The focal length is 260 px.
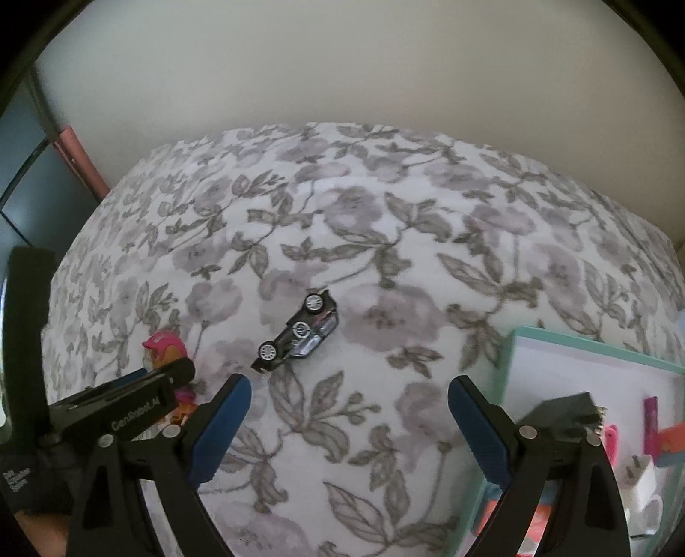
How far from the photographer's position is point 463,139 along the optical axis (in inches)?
11.58

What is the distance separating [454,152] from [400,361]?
0.900 ft

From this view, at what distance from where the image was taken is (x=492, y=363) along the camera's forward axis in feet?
0.54

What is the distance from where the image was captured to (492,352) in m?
0.17

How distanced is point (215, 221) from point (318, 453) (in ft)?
0.89

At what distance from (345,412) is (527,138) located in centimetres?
43.0

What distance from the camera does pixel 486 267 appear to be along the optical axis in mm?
199

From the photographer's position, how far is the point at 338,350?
0.614 ft

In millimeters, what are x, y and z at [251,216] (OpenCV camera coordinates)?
(-105, -95, 268)

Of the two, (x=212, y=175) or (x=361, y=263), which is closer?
(x=361, y=263)

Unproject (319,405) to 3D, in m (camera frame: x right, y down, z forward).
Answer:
(-0.019, 0.071, 0.171)

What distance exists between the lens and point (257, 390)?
0.18 metres

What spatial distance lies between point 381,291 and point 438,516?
0.17 metres

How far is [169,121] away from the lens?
1.468 feet

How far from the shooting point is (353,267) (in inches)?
8.52

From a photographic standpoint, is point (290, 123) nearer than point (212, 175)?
No

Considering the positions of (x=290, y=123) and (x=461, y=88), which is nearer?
(x=461, y=88)
